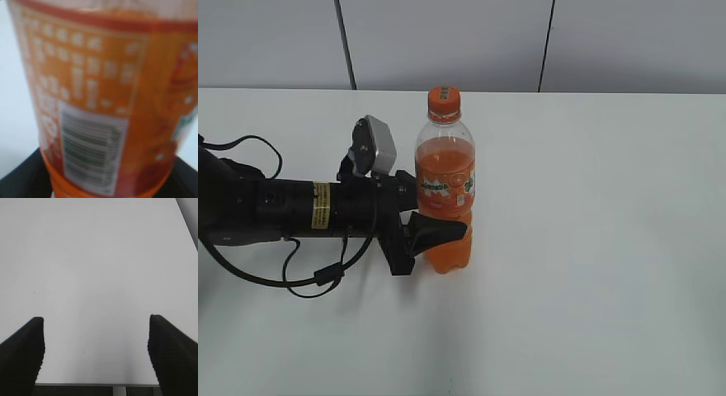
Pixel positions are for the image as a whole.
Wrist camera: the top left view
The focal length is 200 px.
<question>How far does the camera sit from the spot at pixel (12,80)? Roughly is fine.</question>
<answer>In camera coordinates, the spot at pixel (12,80) has a depth of 24 centimetres.</answer>
<question>Do you think the spot at pixel (17,80) or the spot at pixel (0,143) is closer to the camera?</question>
<answer>The nearer to the camera, of the spot at pixel (17,80) and the spot at pixel (0,143), is the spot at pixel (0,143).</answer>
<question>Camera-to-spot at pixel (18,153) range? Roughly is fine.</question>
<answer>The camera is separated from the spot at pixel (18,153) by 18 centimetres.</answer>
